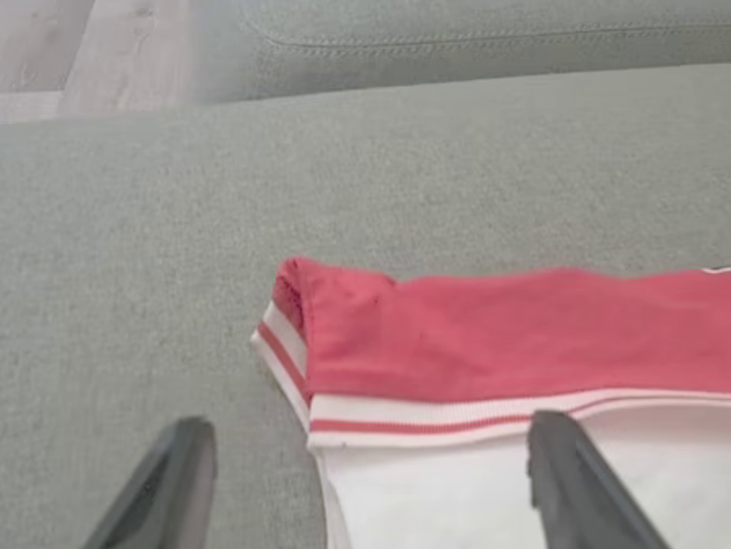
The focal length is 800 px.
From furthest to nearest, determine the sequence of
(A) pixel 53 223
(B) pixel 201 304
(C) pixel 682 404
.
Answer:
(A) pixel 53 223 → (B) pixel 201 304 → (C) pixel 682 404

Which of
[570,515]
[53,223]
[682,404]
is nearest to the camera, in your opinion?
[570,515]

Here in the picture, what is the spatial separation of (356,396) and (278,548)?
0.155 ft

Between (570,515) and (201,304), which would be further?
(201,304)

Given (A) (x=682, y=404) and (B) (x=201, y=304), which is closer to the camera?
(A) (x=682, y=404)

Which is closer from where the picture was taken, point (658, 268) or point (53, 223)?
point (658, 268)

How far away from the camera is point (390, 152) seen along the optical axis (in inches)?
14.98

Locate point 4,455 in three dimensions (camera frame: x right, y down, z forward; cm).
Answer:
(-11.0, 5.5, 23.7)

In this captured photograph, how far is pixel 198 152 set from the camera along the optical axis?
15.40 inches

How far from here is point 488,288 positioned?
0.860ft

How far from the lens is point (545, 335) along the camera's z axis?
0.814ft

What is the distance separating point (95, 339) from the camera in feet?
0.908

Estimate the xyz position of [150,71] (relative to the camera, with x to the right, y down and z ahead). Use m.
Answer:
(-0.356, -0.335, 1.368)

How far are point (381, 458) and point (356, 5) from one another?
1.580 feet

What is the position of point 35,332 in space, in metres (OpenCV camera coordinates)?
(-0.117, 0.021, 0.281)

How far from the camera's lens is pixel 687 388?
0.223m

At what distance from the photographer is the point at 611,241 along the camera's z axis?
31.4cm

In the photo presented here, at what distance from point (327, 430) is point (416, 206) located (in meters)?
0.144

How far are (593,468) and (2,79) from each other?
4.715 ft

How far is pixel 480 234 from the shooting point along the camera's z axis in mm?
319

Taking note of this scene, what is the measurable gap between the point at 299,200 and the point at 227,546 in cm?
17.2

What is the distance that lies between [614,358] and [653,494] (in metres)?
0.052

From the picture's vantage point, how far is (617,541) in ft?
0.261
